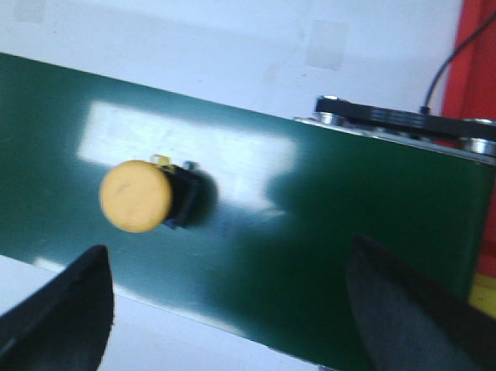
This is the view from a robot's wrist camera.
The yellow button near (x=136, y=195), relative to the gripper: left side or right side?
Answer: The yellow button near (x=136, y=195)? left.
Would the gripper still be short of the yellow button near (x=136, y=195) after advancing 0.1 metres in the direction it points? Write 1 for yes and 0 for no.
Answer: 0
